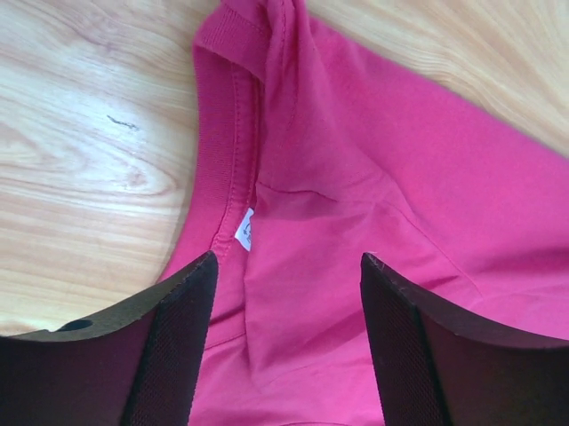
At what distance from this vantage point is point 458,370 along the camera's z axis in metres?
0.06

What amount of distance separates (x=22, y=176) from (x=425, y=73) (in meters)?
0.20

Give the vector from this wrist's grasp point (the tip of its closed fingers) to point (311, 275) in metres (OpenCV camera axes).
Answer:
(0.014, 0.017, 0.067)

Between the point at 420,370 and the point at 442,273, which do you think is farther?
the point at 442,273

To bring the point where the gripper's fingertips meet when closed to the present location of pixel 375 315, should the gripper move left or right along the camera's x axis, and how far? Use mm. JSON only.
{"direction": "right", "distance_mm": 31}

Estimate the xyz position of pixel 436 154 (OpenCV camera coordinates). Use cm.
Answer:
(8.4, -3.5, 19.9)

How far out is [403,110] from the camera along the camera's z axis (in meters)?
0.18

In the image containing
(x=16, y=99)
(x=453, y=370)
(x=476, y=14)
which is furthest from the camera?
(x=476, y=14)

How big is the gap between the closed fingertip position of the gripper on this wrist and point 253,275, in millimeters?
63

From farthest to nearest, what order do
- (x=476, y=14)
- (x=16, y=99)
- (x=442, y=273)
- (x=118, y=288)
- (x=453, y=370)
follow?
(x=442, y=273)
(x=118, y=288)
(x=476, y=14)
(x=16, y=99)
(x=453, y=370)

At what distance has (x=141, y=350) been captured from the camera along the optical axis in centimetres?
7.5

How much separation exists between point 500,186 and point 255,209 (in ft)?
0.53

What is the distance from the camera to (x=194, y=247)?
0.19m

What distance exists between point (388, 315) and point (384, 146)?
10.9cm

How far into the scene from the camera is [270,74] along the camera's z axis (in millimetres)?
147

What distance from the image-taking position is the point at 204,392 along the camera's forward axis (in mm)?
252

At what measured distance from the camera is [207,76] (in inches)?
5.97

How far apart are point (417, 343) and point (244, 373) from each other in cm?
19.8

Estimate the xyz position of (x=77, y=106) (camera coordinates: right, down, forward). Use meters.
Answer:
(-0.091, -0.047, 0.146)

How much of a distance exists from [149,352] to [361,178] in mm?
132

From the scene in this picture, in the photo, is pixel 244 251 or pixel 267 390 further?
pixel 267 390

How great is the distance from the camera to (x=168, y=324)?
0.09 meters

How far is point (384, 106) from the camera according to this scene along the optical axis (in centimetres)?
17.7

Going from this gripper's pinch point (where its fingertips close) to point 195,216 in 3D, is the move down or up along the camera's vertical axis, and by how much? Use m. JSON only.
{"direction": "up", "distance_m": 0.020}

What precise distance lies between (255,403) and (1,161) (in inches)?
9.17

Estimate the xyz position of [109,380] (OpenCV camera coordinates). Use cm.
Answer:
(-3.3, 3.0, 6.2)

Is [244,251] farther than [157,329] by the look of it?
Yes
